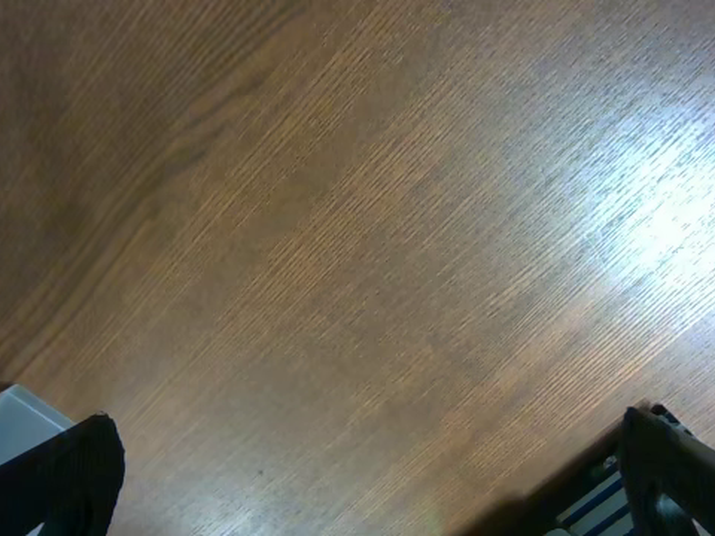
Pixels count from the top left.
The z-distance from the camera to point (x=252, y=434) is 32.6 centimeters.
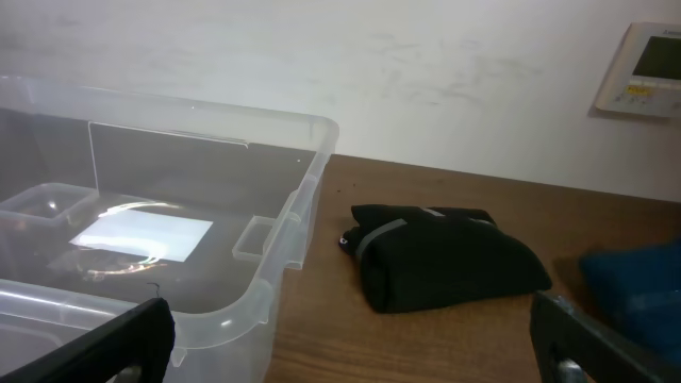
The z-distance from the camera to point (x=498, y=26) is 52.2 centimeters.
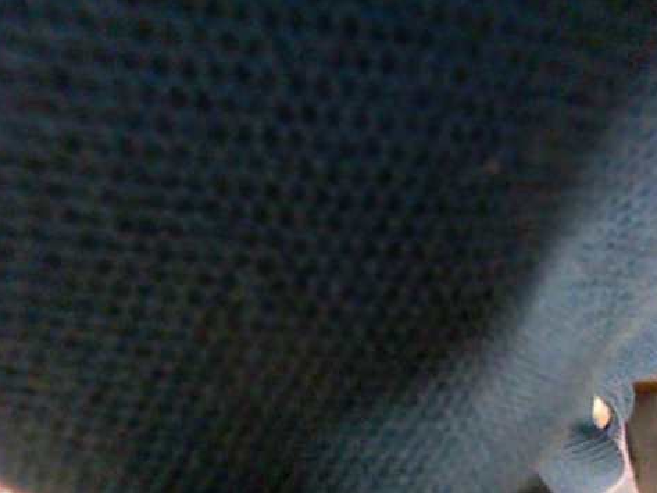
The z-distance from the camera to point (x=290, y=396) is 6.4 centimeters.
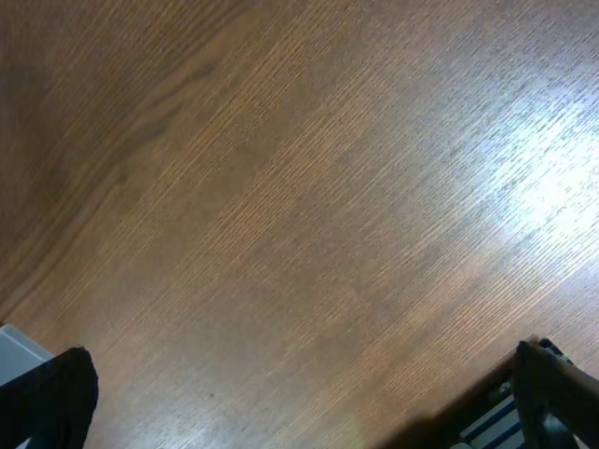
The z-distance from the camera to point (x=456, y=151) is 27.5 centimeters.
